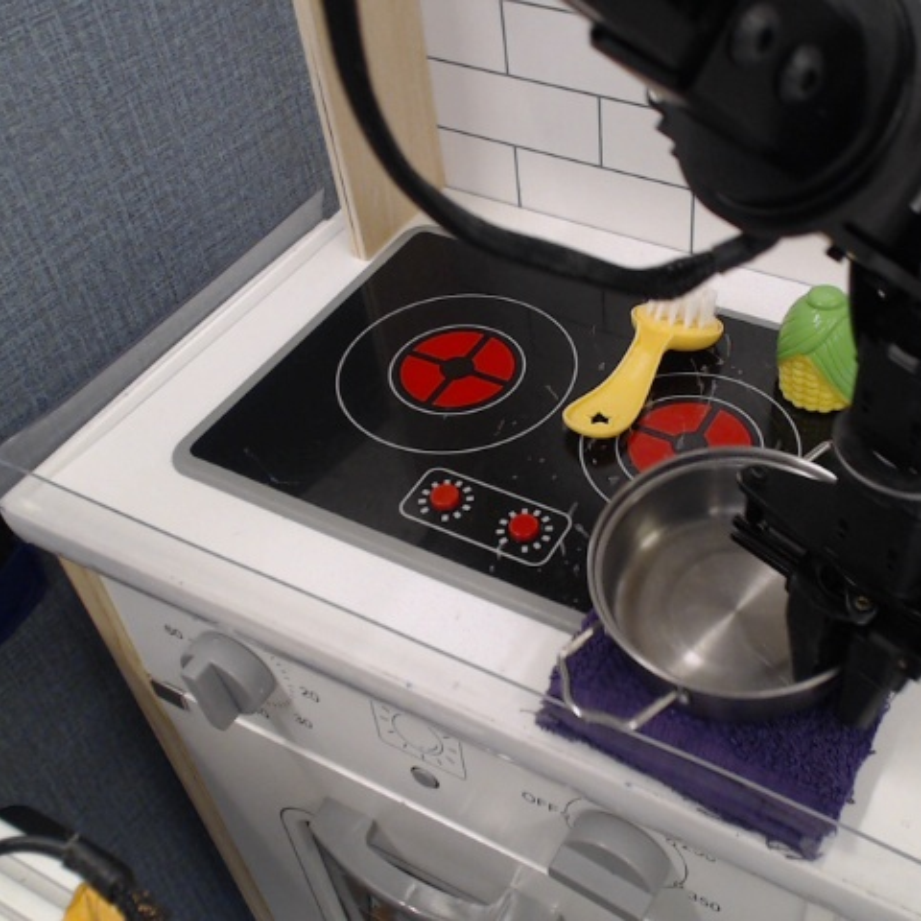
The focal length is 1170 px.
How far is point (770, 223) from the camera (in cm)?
19.7
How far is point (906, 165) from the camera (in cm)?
18.6
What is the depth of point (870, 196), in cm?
18.7
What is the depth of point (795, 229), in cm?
19.4
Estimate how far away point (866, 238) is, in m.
0.218
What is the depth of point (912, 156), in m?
0.186
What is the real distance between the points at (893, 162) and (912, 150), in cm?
0.3
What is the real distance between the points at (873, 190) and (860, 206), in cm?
0.3
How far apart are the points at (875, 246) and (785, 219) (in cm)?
3.4
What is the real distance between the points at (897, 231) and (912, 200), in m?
0.006
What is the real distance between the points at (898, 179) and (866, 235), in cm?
2.9
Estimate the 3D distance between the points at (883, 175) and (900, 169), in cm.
0.3
